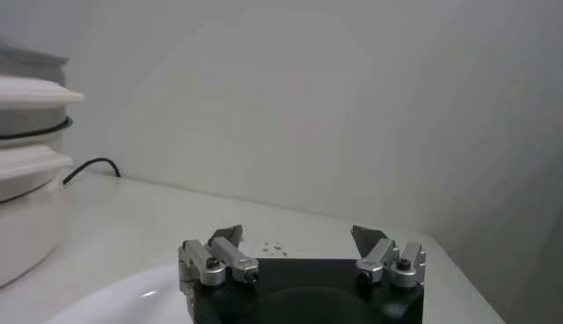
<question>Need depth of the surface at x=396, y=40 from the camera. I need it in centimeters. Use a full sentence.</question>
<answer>In this image, the depth of the surface at x=396, y=40 is roughly 48.4 cm.</answer>
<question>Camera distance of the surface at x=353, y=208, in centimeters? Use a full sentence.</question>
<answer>Measured from the camera, the surface at x=353, y=208 is 56.2 cm away.</answer>
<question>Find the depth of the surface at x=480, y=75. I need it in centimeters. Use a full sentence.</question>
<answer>Along the camera's viewing axis, the surface at x=480, y=75 is 48.2 cm out.</answer>
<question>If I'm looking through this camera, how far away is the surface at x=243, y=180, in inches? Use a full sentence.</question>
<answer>The depth of the surface at x=243, y=180 is 22.5 in.</answer>
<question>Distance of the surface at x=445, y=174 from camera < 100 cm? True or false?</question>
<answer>true</answer>
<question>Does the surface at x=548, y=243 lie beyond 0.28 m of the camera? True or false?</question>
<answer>true</answer>
